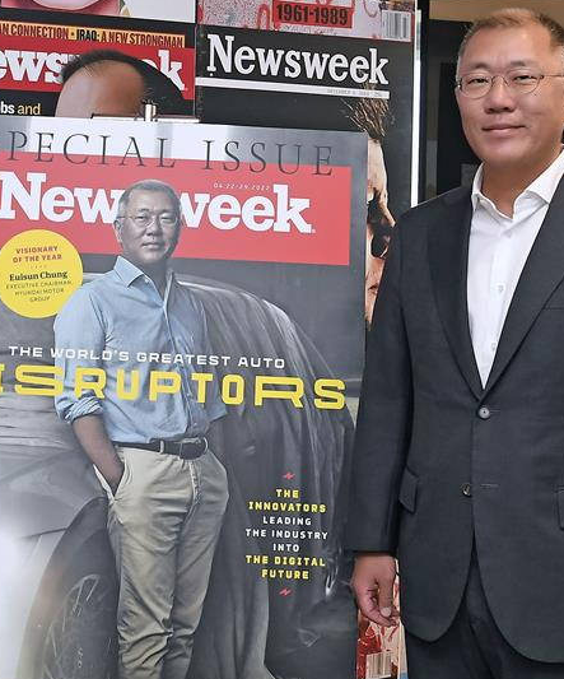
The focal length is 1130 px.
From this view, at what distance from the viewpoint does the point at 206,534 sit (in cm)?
203

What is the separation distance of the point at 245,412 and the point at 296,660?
0.45 m

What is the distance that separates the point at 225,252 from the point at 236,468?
39 centimetres

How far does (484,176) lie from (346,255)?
0.97 ft

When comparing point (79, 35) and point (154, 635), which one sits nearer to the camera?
point (154, 635)

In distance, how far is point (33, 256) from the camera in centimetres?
206

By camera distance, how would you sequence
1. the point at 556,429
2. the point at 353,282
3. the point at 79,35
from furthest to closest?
the point at 79,35
the point at 353,282
the point at 556,429

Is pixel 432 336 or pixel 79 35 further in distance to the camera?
pixel 79 35

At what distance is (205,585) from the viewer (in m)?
2.03

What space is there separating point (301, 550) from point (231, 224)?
0.60m

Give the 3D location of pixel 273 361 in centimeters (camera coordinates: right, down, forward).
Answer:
(-2, 4, 205)

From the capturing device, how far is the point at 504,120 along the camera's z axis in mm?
1823

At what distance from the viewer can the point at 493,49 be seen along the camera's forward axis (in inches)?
72.3

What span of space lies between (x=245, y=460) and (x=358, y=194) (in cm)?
53

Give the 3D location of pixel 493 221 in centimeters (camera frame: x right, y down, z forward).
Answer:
(36, -20, 192)

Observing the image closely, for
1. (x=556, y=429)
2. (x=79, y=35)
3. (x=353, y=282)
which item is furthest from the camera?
(x=79, y=35)

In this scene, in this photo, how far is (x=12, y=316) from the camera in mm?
2059

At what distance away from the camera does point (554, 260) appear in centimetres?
178

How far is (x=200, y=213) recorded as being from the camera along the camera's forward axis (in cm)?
205

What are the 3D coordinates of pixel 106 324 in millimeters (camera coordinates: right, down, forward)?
(-314, -27, 2031)

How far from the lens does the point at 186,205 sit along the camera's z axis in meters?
2.05

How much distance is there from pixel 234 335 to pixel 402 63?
36.8 inches
